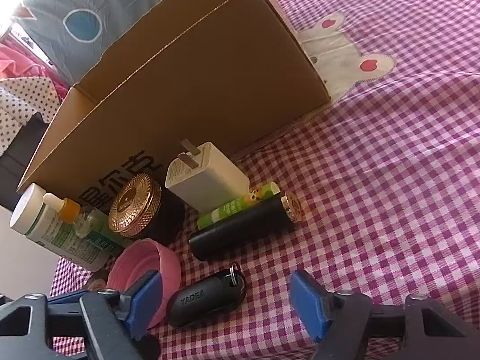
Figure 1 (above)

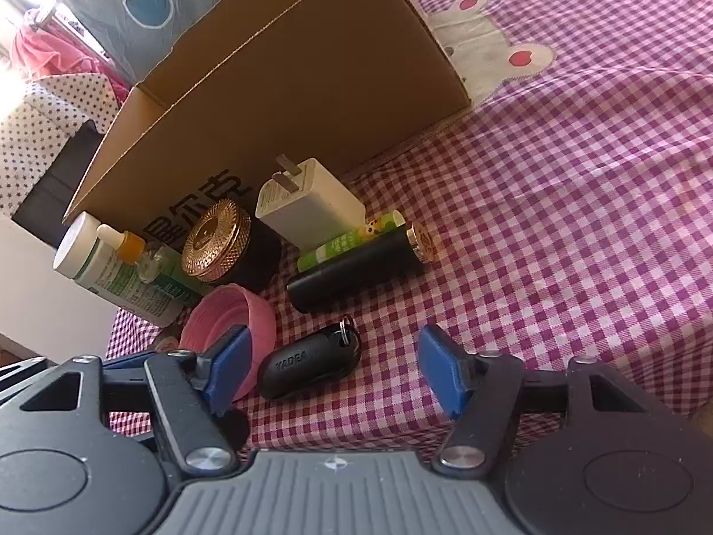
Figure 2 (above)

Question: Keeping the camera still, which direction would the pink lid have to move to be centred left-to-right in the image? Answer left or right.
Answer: right

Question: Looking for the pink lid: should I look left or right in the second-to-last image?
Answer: left

